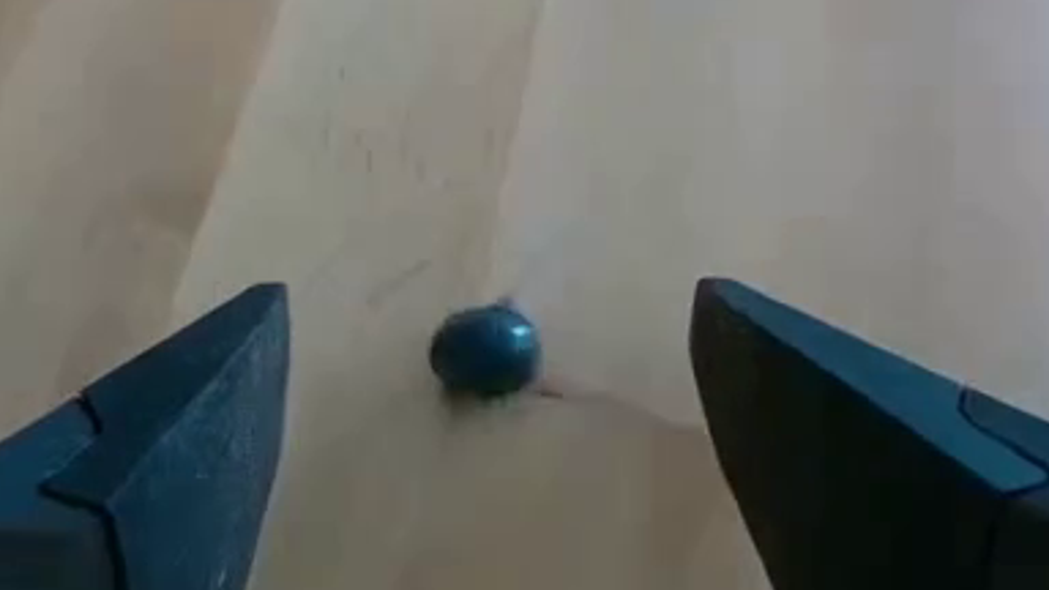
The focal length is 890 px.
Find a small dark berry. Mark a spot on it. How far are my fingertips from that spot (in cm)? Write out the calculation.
Where the fingertips would meet: pixel (513, 328), depth ≈ 10.9 cm
Small dark berry: pixel (484, 348), depth ≈ 12.4 cm
Forward = object depth - fingertip depth = 12.4 - 10.9 = 1.5 cm
Right of the fingertips ≈ -0.3 cm
Down from the fingertips ≈ 0.5 cm
Distance = sqrt(forward^2 + right^2 + down^2) = sqrt(1.5^2 + (-0.3)^2 + 0.5^2) = 1.6 cm
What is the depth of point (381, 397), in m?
0.13
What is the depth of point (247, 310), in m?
0.10
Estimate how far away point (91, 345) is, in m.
0.14
